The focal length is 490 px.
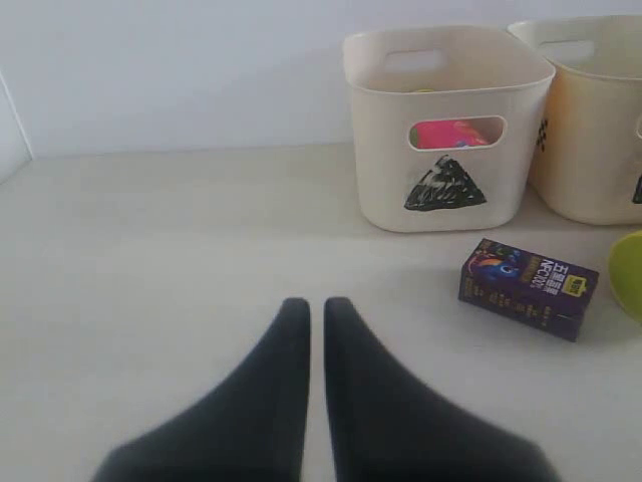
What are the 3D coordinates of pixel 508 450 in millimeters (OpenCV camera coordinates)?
(21, 25, 55)

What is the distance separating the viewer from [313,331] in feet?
0.356

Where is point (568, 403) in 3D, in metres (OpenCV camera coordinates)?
(0.158, 0.116, 0.315)

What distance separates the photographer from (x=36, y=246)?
524 millimetres

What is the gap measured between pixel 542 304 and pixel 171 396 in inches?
10.58

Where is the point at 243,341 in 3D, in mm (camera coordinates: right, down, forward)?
(-59, 96, 384)

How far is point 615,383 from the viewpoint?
325 millimetres

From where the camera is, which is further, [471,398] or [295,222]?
[295,222]

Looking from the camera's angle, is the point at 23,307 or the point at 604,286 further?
the point at 23,307

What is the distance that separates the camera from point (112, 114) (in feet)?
2.289

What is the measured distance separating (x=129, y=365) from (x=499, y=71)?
18.87 inches

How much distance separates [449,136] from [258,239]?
0.698 feet

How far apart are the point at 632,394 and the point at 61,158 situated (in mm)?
735

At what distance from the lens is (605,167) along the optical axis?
0.444 m

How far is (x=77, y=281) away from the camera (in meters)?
0.467

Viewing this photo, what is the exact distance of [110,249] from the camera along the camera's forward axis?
511mm

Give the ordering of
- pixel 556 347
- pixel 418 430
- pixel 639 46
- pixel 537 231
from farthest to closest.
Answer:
pixel 639 46
pixel 537 231
pixel 556 347
pixel 418 430

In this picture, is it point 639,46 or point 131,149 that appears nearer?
point 639,46

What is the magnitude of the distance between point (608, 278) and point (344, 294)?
217 mm

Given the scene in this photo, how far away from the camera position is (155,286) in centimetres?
45.1

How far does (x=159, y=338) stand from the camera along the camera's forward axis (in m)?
0.394

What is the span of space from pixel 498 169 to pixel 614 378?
0.191 metres

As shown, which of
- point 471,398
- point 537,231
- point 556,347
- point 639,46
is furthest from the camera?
point 639,46
